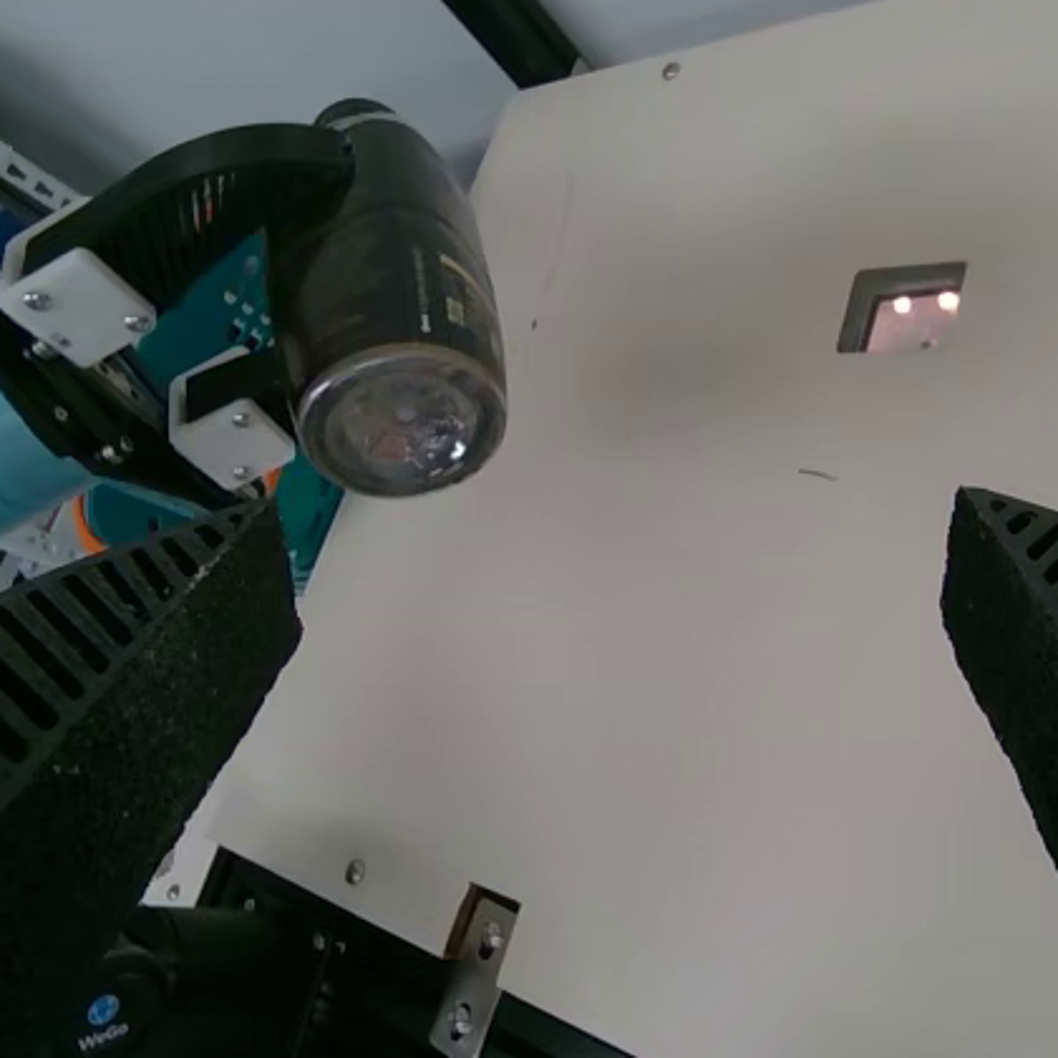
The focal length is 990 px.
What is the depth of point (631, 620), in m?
0.53
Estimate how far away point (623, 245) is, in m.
0.65
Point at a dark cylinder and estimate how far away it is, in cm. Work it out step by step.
Pixel: (379, 283)
Opposite edges: (276, 319), (486, 276)
Size in pixels = √((486 - 276)² + (319 - 276)²) = 214 px
Physical size ≈ 6.5 cm
Distance = focal length · physical size / size in pixels = 990 · 6.5 / 214 = 30.1 cm
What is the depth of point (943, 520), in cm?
45.3
